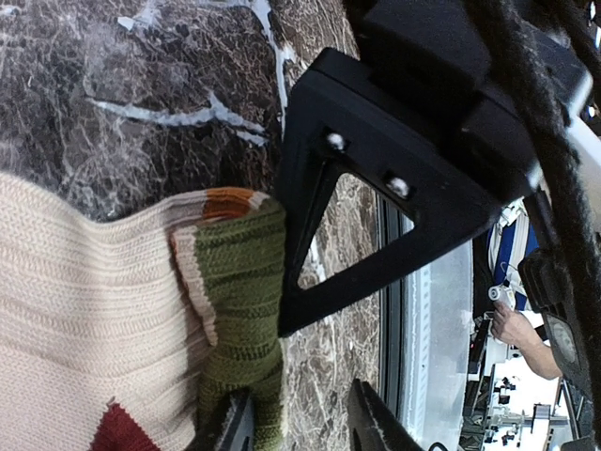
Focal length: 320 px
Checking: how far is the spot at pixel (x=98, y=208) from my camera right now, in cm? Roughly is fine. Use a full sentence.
Relative to the camera, the spot at pixel (x=98, y=208) sits at a depth of 7 cm.

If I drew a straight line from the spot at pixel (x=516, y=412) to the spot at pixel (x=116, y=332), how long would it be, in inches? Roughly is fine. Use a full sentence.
Measured point to point, the spot at pixel (x=516, y=412) and the spot at pixel (x=116, y=332) are 138 in apart.

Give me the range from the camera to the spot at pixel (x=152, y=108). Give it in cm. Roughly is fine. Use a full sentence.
The estimated depth of the spot at pixel (x=152, y=108) from the camera is 9 cm.

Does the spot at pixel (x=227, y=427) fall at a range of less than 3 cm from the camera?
No

